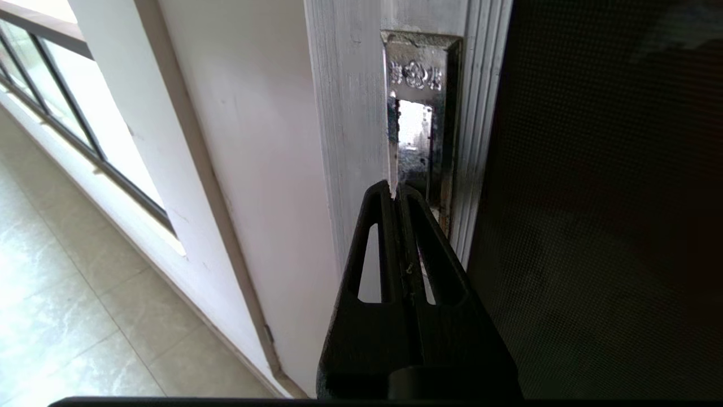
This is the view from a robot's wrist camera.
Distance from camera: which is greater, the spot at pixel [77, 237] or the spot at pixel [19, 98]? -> the spot at pixel [19, 98]
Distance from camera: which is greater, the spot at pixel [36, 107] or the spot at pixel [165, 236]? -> the spot at pixel [36, 107]
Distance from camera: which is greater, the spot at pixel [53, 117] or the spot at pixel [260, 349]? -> the spot at pixel [53, 117]
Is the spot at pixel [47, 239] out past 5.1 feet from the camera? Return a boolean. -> true
